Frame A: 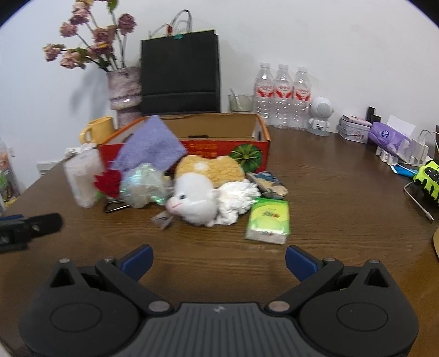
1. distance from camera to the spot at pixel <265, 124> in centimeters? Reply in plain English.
The camera sees the spot at pixel <265, 124> at a depth of 67.2 centimetres.
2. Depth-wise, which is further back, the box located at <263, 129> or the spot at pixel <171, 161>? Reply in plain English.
Of the box located at <263, 129> and the spot at pixel <171, 161>, the one sitting further away is the box located at <263, 129>.
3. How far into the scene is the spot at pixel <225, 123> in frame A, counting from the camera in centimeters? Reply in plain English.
From where the picture was taken, the spot at pixel <225, 123> in frame A is about 53.8 centimetres away.
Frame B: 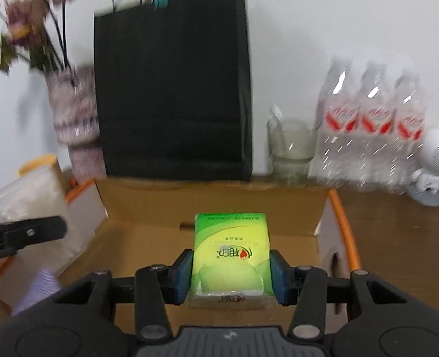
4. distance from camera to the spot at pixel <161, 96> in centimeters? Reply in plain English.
Relative to the camera, the spot at pixel <161, 96> sits at a depth of 37.6 centimetres.
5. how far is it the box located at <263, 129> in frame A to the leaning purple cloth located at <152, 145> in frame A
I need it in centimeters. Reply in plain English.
The real-world distance between the box located at <263, 129> in frame A and the leaning purple cloth located at <152, 145> in frame A is approximately 22.3 centimetres.
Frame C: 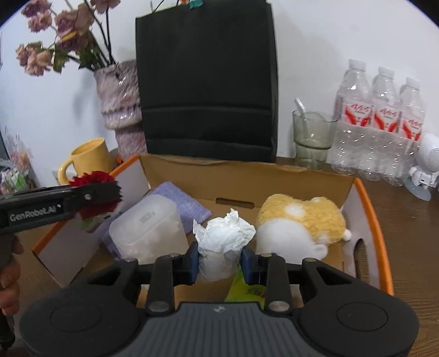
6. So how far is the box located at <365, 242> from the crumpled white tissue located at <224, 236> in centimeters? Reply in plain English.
The box located at <365, 242> and the crumpled white tissue located at <224, 236> are 14.6 centimetres apart.
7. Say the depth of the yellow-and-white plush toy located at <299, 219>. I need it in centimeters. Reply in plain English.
The camera is separated from the yellow-and-white plush toy located at <299, 219> by 18.7 centimetres.
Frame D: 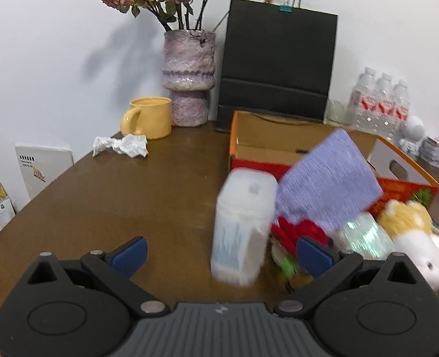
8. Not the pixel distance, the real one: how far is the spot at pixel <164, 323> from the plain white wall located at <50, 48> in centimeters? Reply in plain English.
The estimated distance from the plain white wall located at <50, 48> to the spot at pixel <164, 323> is 98.0 centimetres.
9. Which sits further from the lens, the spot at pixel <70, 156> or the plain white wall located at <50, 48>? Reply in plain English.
Of the pair the plain white wall located at <50, 48> and the spot at pixel <70, 156>, the one farther out is the spot at pixel <70, 156>.
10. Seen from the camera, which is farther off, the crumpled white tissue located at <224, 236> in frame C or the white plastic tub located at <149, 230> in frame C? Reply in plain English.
As for the crumpled white tissue located at <224, 236> in frame C and the white plastic tub located at <149, 230> in frame C, the farther away is the white plastic tub.
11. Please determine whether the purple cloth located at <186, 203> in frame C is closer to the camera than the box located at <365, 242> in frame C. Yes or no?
No
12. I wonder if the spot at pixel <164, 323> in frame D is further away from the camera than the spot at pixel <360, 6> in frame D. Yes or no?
No
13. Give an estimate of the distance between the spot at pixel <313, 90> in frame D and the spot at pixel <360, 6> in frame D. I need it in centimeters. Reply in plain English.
The distance of the spot at pixel <313, 90> in frame D from the spot at pixel <360, 6> in frame D is about 34.1 centimetres.
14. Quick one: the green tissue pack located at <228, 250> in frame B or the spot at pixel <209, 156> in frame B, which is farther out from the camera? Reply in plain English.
Of the spot at pixel <209, 156> in frame B and the green tissue pack located at <228, 250> in frame B, the one farther from the camera is the spot at pixel <209, 156> in frame B.
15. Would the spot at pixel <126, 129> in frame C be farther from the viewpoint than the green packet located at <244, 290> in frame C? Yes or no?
Yes
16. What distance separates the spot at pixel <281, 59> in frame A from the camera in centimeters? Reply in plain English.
Seen from the camera, the spot at pixel <281, 59> in frame A lies at a depth of 56.2 centimetres.
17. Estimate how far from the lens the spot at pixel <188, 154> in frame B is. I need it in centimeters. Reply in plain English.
Along the camera's viewing axis, the spot at pixel <188, 154> in frame B is 40.3 centimetres out.
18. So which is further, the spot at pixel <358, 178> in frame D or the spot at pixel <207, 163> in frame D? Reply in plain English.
Seen from the camera, of the spot at pixel <358, 178> in frame D and the spot at pixel <207, 163> in frame D the further one is the spot at pixel <207, 163> in frame D.
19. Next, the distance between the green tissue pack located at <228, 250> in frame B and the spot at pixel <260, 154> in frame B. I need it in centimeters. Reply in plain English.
The estimated distance from the spot at pixel <260, 154> in frame B to the green tissue pack located at <228, 250> in frame B is 37.5 centimetres.
